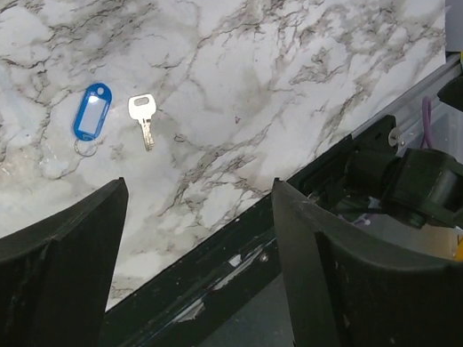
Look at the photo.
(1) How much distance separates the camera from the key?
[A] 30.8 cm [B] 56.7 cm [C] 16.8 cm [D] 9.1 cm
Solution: [A] 30.8 cm
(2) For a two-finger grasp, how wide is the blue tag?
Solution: 2.2 cm
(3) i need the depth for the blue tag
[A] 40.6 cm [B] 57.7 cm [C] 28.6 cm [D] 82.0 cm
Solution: [C] 28.6 cm
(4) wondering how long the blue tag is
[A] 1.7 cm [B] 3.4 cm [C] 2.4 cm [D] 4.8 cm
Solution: [D] 4.8 cm
